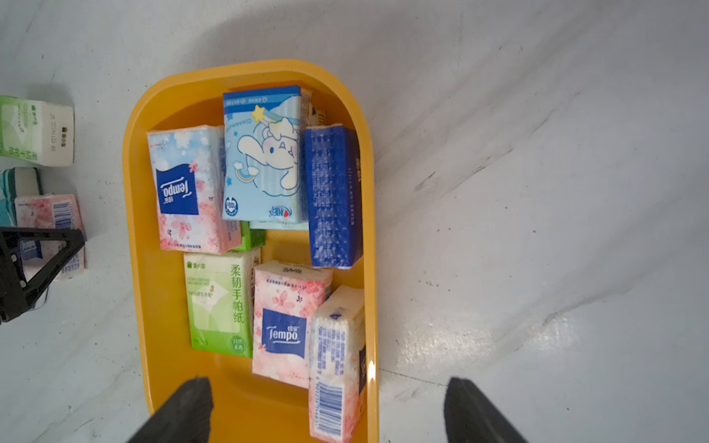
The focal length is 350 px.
does the camera sit more than 400 mm from point column 131, row 191
no
Seen from the camera, which is farther off, point column 162, row 426 or point column 40, row 287?
point column 40, row 287
Is point column 9, row 345 nearer the camera than point column 454, row 281 is?
no
